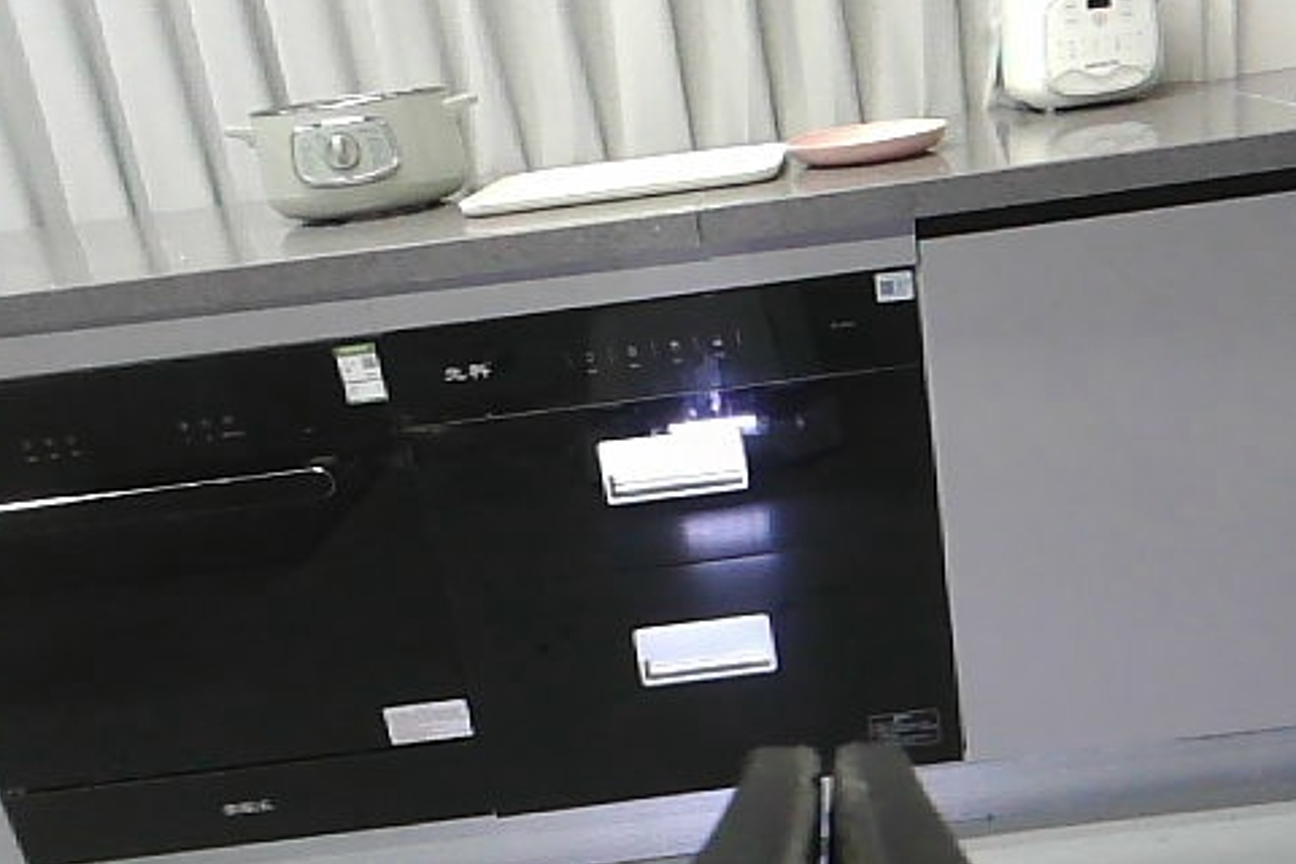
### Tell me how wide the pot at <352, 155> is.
0.136 metres

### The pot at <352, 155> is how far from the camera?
1.577 metres

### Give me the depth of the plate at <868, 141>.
1.539 metres

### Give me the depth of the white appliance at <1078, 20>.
1.734 metres

